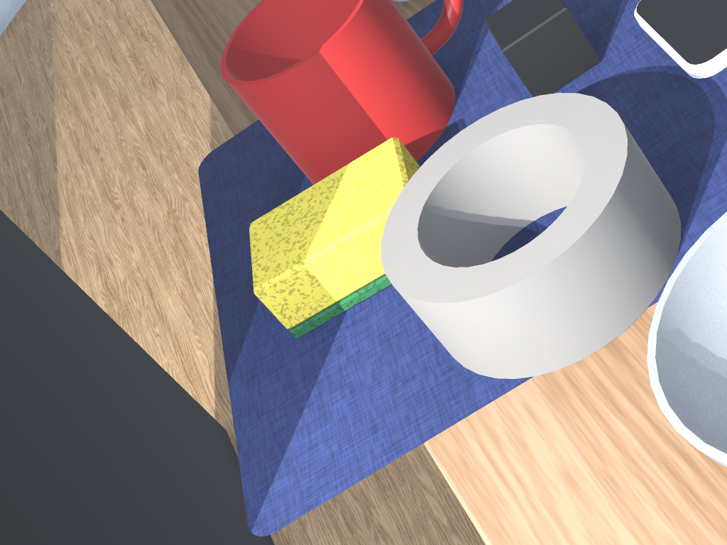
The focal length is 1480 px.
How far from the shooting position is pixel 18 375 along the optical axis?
55.14 inches

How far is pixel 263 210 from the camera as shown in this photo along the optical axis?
2.553ft

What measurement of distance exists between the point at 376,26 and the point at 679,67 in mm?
142

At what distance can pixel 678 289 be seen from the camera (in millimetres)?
506

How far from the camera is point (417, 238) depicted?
23.49 inches

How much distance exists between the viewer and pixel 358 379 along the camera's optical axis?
638 mm

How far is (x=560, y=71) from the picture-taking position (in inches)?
27.23

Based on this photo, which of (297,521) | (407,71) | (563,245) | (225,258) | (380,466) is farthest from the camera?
(297,521)

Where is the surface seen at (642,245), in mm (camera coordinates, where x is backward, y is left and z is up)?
(-559, -106, 10)

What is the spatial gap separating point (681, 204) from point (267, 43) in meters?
0.26

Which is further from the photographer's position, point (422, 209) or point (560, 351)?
point (422, 209)

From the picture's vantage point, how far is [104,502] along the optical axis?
4.481 feet

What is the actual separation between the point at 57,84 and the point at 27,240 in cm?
152.4

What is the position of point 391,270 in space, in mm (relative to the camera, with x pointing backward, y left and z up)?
(-592, -11, 1)

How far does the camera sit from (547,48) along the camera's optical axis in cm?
68.4

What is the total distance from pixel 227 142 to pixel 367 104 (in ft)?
0.56

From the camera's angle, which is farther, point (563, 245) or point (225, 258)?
point (225, 258)

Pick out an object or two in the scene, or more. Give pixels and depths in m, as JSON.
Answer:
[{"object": "sponge", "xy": [329, 240], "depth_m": 0.656}]
